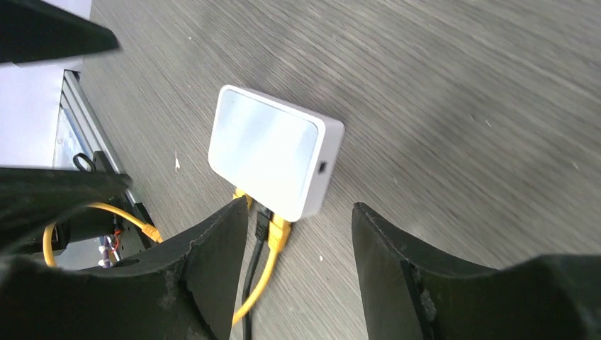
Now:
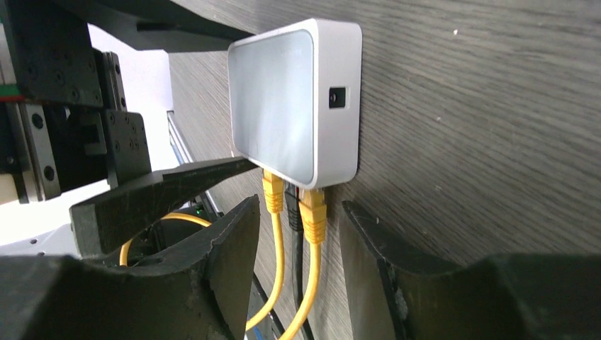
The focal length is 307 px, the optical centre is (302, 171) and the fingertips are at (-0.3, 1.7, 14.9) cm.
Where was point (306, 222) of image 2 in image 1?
[274, 237]
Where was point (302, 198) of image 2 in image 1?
[274, 221]
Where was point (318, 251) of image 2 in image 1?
[276, 257]
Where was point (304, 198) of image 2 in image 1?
[277, 221]
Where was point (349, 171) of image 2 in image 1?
[315, 212]
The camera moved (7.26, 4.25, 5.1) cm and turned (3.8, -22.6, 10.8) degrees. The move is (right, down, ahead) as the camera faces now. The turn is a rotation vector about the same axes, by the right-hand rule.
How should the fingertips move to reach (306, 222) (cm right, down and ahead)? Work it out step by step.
In image 1: (274, 237)
Lens distortion: small
With the camera's turn undone = (274, 237) rotated by (-3.8, 22.6, -10.8) degrees = (414, 255)
Shift in x = 414 - 306 = 108 px
Pixels from centre = 414 - 302 = 112 px
Depth = (focal length × move right - pixels from centre × move ahead) / shift = (307 × 7.26 - 112 × 5.1) / 108 = (2228.82 - 571.2) / 108 = 1657.62 / 108 = 15.3 cm
Right of the camera = (x - centre x) × depth / focal length = (306 - 302) × 15.3 / 307 = 0.2 cm
Down from the camera = (y - centre y) × depth / focal length = (222 - 171) × 15.3 / 307 = 2.5 cm
Offset = (right, down, depth) - fingertips = (0.2, 2.5, 15.3) - (-0.3, 1.7, 14.9) = (0.5, 0.8, 0.4) cm
Would closing now pinch that exact spot? yes
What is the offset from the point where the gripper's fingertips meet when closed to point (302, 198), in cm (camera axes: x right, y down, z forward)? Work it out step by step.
In image 1: (274, 221)
Lens distortion: small
With the camera's turn undone = (274, 221) rotated by (-3.8, 22.6, -10.8) degrees = (411, 238)
Shift in x = 411 - 302 = 109 px
Pixels from centre = 411 - 302 = 109 px
Depth = (focal length × move right - pixels from centre × move ahead) / shift = (307 × 7.26 - 109 × 5.1) / 109 = (2228.82 - 555.9) / 109 = 1672.92 / 109 = 15.3 cm
Right of the camera = (x - centre x) × depth / focal length = (302 - 302) × 15.3 / 307 = 0.0 cm
Down from the camera = (y - centre y) × depth / focal length = (198 - 171) × 15.3 / 307 = 1.3 cm
Offset = (right, down, depth) - fingertips = (0.0, 1.3, 15.3) - (-0.3, 1.7, 14.9) = (0.3, -0.4, 0.4) cm
Would closing now pinch that exact spot? yes
